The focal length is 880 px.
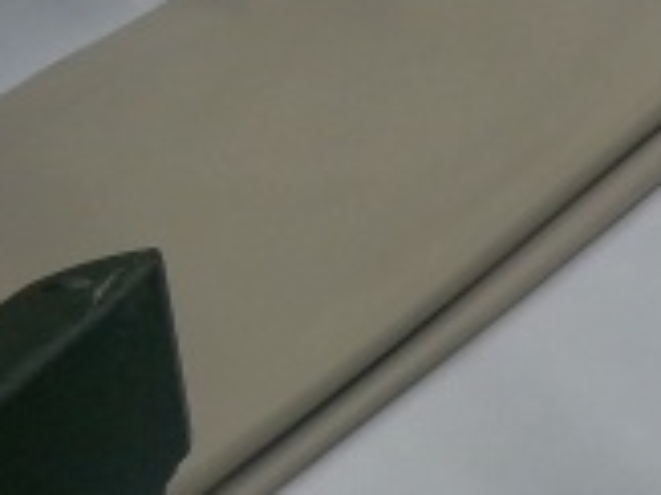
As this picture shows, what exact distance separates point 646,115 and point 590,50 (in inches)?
1.37

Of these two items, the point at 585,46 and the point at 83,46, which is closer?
the point at 585,46

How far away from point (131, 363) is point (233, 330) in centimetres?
12.6

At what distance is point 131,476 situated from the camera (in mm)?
87

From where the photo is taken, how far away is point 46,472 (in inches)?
3.05

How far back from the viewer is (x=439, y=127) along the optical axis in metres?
0.245

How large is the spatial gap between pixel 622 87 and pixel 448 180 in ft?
0.186

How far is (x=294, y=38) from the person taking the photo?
0.295 meters

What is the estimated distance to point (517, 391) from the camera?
18.4cm

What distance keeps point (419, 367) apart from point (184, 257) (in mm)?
75

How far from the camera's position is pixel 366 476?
18.2cm

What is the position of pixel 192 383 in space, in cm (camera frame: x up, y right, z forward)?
(-3.1, -2.9, 20.8)

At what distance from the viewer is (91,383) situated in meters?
0.084

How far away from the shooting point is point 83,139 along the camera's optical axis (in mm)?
286

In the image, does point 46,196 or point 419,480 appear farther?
point 46,196

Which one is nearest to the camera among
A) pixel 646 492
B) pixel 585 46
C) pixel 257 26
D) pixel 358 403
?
pixel 646 492

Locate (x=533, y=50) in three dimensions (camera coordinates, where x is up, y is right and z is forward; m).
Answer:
(0.058, 0.060, 0.257)

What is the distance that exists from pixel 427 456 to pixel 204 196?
0.347ft

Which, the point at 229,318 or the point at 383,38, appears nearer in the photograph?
the point at 229,318

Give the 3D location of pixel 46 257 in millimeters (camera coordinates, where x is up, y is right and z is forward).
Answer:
(-3, -71, 253)

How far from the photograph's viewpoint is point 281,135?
26.3 centimetres

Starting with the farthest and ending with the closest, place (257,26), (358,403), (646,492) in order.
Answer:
(257,26)
(358,403)
(646,492)

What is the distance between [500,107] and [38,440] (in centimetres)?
18.9
